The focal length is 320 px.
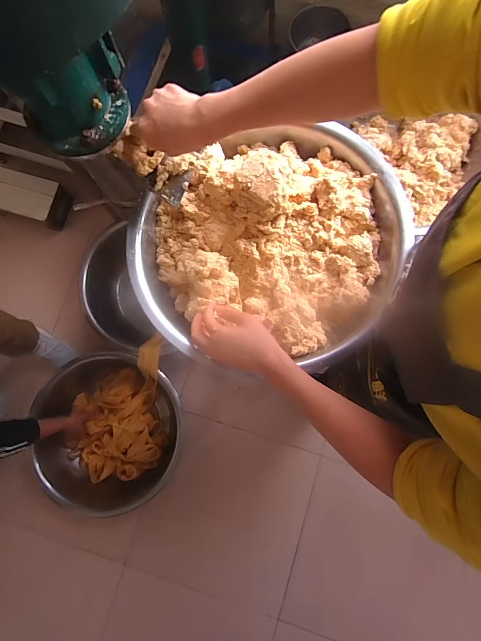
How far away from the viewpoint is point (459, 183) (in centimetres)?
77.4

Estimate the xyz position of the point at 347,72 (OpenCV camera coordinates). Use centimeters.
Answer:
(10.1, -23.4, 30.7)

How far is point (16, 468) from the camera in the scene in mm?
1332

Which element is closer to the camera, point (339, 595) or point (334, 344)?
point (334, 344)

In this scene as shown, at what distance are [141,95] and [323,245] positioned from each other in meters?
0.754

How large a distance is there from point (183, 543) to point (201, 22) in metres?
1.759

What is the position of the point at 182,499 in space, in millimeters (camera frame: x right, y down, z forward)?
(-265, 822, 1495)

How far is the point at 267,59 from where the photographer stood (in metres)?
0.939

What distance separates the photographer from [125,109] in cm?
43.8

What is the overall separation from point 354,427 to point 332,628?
137.8 cm

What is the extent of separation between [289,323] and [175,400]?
2.623 feet

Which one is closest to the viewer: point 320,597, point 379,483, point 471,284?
point 471,284

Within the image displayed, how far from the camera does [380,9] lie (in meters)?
0.808

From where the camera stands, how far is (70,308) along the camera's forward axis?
1312 millimetres

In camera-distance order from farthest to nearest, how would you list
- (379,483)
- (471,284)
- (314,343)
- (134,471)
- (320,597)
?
(320,597) > (134,471) > (314,343) > (379,483) > (471,284)

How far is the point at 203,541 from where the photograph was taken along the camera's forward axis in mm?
1421

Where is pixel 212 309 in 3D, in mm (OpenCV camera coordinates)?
(-40, -16, 463)

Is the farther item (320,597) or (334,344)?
(320,597)

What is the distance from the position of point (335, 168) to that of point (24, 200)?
4.291 ft

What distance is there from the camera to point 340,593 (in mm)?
1358

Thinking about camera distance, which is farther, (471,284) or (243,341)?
(243,341)

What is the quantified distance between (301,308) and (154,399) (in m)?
0.984

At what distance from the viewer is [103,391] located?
1.253m
